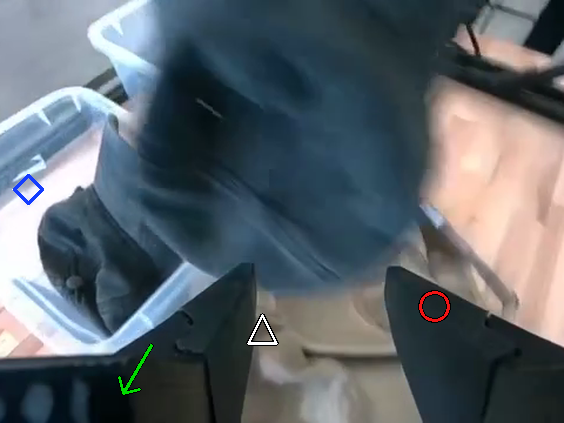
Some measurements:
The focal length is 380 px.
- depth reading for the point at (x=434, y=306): 8 centimetres
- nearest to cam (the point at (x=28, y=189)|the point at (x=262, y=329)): the point at (x=262, y=329)
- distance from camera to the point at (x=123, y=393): 4 centimetres
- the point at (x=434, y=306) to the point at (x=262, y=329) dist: 31 centimetres
